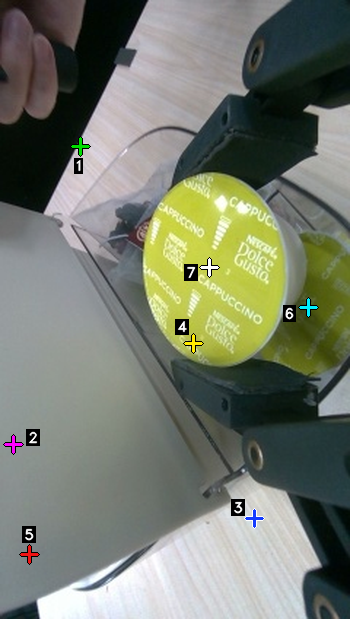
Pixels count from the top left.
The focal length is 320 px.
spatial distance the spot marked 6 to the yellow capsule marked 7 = 4.8 cm
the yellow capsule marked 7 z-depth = 7.7 cm
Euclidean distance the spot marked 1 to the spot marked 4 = 45.8 cm
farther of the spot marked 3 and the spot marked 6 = the spot marked 3
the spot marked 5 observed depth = 5.7 cm
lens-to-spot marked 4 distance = 8.6 cm
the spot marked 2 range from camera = 7.1 cm
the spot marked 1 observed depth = 45.0 cm
